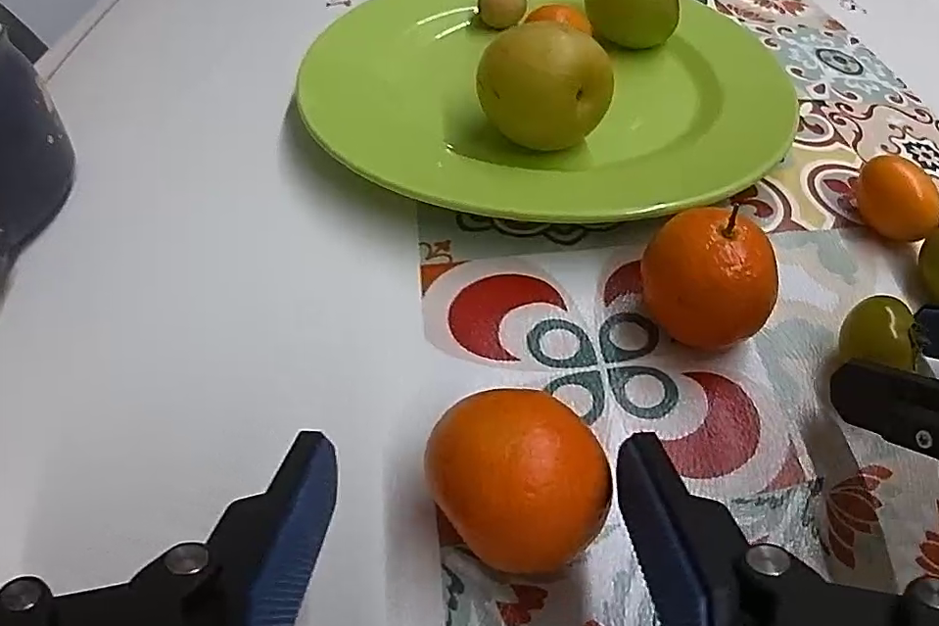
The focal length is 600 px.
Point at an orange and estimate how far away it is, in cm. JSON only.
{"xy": [518, 478], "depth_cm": 11.1}
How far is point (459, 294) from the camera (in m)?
0.191
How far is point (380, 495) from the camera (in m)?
0.148
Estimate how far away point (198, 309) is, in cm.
19.1
